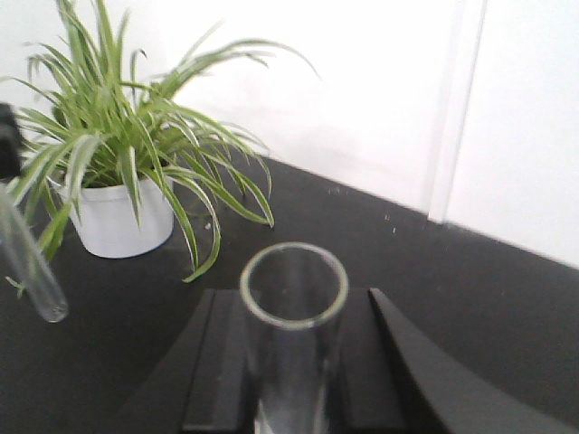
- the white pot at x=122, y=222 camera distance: 0.642 m
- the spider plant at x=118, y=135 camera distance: 0.585 m
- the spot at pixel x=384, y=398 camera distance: 0.082 m
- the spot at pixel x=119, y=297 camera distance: 0.602 m
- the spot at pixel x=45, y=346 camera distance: 0.532 m
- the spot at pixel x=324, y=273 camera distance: 0.098 m
